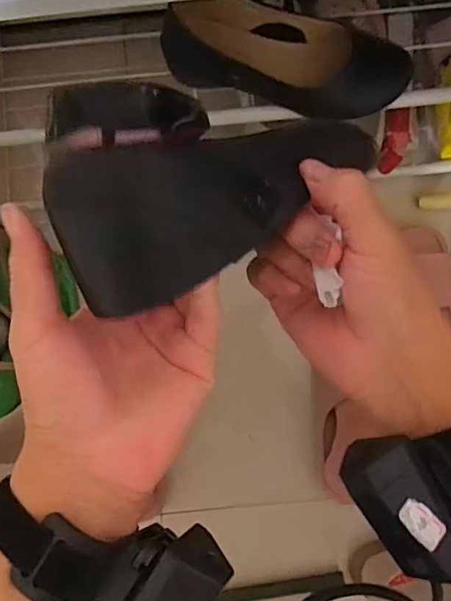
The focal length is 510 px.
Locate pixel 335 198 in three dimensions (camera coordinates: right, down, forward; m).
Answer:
(0.054, -0.050, 0.252)

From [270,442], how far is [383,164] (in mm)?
442

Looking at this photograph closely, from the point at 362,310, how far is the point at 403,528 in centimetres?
10.2

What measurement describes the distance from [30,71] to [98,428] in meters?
0.784

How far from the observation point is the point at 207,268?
0.232 metres

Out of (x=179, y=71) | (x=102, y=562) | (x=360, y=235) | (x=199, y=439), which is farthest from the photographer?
(x=199, y=439)

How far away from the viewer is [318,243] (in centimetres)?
25.9

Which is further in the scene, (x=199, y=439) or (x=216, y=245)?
(x=199, y=439)

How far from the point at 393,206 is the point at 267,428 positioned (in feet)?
1.288

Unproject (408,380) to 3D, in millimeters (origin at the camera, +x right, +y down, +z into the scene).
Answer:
(90, 40, 253)

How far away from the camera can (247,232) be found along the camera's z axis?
9.32 inches

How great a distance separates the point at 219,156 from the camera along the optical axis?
238mm

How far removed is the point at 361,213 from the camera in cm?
24.7

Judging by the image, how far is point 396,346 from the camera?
0.829 feet

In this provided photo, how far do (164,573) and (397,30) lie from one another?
0.783 m

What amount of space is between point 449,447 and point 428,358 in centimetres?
4.3

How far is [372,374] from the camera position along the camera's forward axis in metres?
0.262

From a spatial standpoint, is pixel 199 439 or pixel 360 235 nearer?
pixel 360 235

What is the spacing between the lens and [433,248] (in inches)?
30.86

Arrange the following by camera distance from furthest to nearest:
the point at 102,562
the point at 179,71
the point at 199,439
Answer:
1. the point at 199,439
2. the point at 179,71
3. the point at 102,562

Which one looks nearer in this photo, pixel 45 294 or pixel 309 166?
pixel 45 294

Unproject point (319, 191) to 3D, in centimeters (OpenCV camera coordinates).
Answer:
(4.6, -5.4, 25.7)

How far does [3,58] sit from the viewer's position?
2.646 ft
